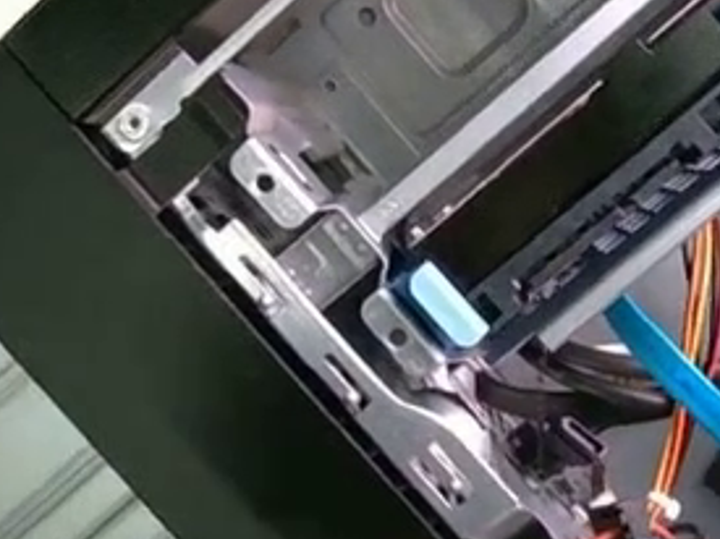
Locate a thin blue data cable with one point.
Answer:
(718, 425)

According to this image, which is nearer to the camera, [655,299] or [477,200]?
[477,200]

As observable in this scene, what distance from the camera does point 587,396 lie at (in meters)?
0.276

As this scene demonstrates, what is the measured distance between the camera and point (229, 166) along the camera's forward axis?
183mm

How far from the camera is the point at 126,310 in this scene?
173mm

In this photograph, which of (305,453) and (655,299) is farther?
(655,299)

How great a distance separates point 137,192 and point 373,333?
5.0 centimetres

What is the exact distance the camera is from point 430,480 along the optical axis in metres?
0.180

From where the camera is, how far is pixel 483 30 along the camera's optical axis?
330mm

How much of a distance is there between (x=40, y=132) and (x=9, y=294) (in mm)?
28

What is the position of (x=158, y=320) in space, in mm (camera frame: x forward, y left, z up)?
(173, 34, -9)

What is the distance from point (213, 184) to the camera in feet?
0.604

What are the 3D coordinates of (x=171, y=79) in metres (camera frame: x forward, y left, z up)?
(0.173, 0.032, 0.032)

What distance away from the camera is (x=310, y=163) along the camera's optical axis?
0.226 metres

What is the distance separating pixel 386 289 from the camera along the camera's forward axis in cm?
18.6

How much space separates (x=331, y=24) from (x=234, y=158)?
0.159m

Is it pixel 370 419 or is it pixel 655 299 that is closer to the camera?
pixel 370 419

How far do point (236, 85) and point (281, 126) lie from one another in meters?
0.027
